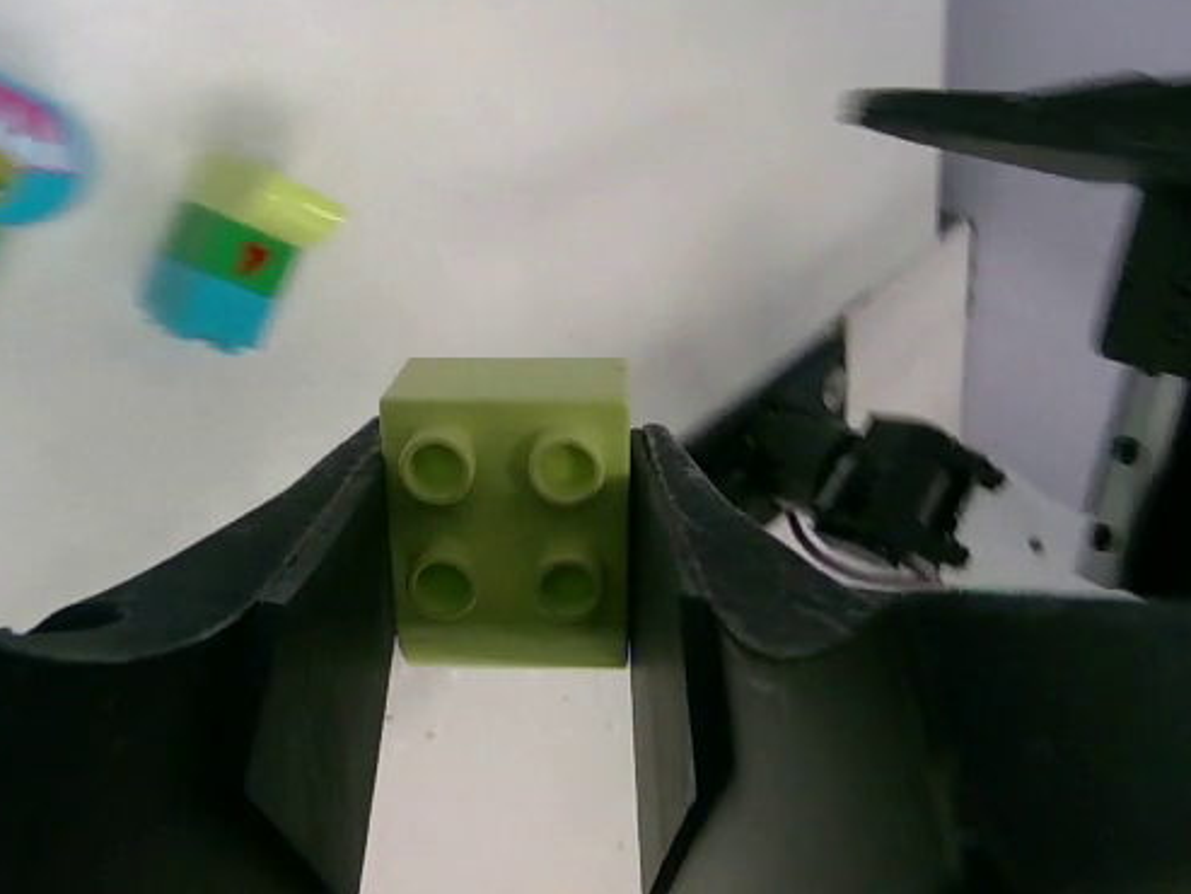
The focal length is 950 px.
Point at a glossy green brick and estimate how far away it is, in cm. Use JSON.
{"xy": [508, 450], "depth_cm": 12.6}
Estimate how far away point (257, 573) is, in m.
0.086
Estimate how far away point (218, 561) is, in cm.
9.0
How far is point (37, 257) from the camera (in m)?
0.297
